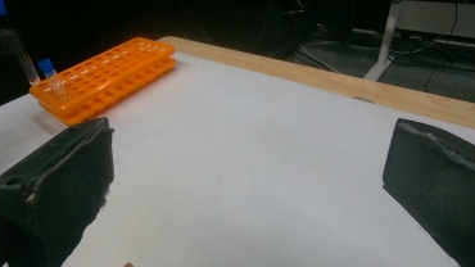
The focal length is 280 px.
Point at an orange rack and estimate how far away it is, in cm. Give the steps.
Pixel: (99, 81)
Edges: (47, 108), (174, 49)
Size in pixels = sqrt((174 - 47)^2 + (108 - 49)^2) = 140 px
Actual size ≈ 23.9 cm
Distance = focal length * actual size / size in pixels = 280 * 23.9 / 140 = 47.8 cm
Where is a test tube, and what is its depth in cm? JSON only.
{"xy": [44, 64], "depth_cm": 38.0}
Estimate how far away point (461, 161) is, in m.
0.064
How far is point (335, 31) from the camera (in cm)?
176.8
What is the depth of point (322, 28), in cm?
215.0
